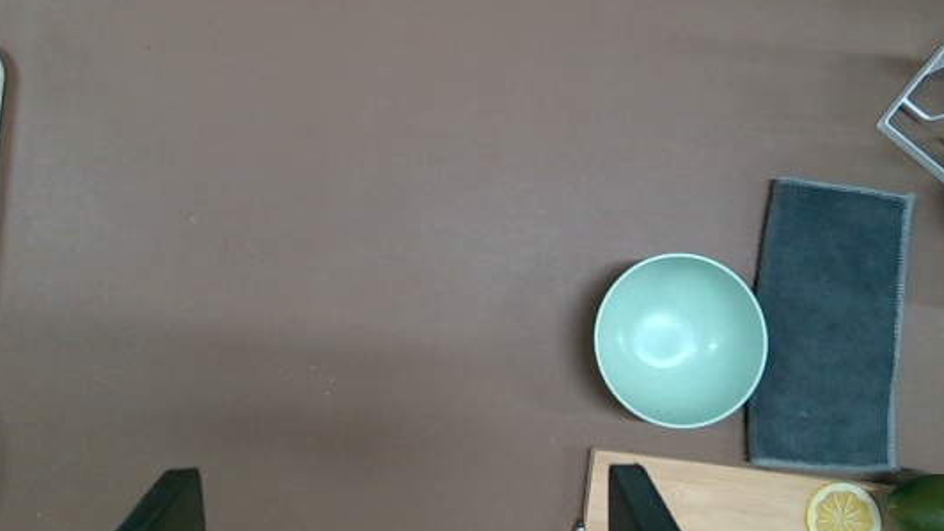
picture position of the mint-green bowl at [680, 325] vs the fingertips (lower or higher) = higher
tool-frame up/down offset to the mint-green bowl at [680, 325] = 6.9 centimeters down
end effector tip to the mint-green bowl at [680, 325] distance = 44.9 centimeters
